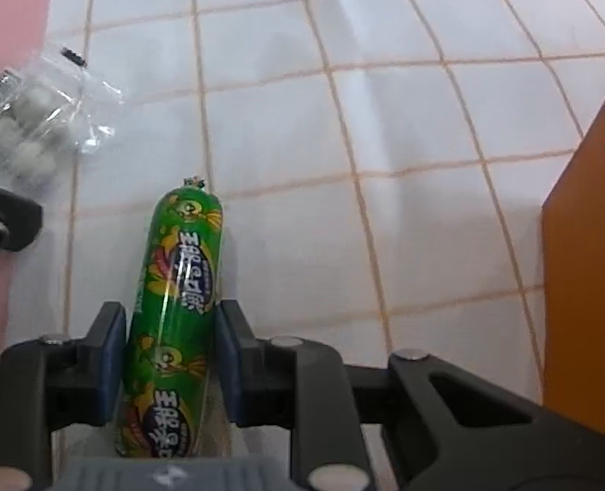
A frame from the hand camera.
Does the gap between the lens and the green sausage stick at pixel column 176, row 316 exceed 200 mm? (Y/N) N
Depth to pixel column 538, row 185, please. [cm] Roughly 19.9 cm
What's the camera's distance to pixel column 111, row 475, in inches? Roughly 2.2 in
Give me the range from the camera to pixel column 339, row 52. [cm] Roughly 22.5 cm
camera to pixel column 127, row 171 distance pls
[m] Roughly 0.198 m
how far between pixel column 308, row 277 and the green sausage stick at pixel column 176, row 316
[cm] Roughly 5.7 cm
